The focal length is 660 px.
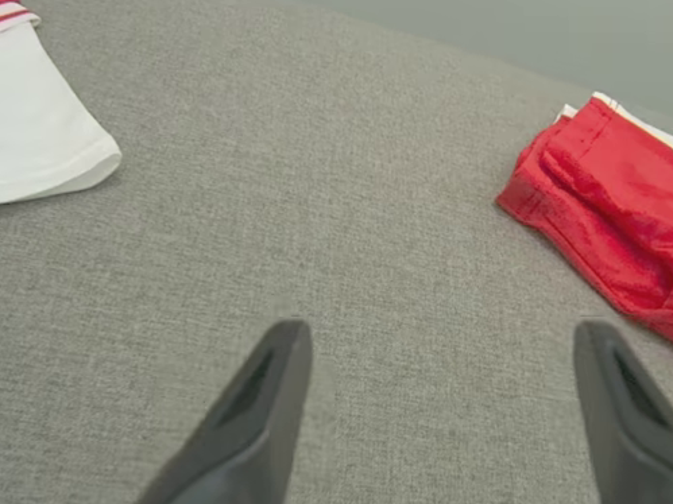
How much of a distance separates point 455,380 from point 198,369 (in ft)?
0.287

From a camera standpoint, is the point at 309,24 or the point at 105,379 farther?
the point at 309,24

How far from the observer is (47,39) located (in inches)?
12.41

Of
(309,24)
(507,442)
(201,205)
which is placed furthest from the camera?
(309,24)

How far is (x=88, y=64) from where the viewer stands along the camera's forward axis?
0.308 meters

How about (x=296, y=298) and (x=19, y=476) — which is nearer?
(x=19, y=476)

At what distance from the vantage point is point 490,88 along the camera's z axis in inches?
15.80

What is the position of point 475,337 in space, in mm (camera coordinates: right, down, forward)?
(53, 33, 245)

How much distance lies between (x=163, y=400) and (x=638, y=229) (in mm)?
206

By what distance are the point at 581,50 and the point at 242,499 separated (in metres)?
0.744

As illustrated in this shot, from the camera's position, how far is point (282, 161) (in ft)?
0.947

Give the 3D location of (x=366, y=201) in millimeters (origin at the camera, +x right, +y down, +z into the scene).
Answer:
(13, -21, 282)

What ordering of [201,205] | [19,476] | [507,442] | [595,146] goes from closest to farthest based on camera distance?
1. [19,476]
2. [507,442]
3. [201,205]
4. [595,146]

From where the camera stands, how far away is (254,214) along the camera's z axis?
0.262m

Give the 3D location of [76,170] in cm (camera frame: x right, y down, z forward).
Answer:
(-9.1, -2.8, 24.7)

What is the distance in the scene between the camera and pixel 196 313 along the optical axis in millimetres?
226

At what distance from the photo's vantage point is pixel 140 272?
232 mm

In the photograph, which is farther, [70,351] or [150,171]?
[150,171]

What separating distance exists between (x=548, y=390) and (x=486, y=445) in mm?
37

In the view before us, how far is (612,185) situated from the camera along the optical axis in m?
0.293

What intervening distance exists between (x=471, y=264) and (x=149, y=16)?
0.212 metres

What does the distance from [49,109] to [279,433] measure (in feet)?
0.738

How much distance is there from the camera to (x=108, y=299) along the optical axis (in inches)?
8.78
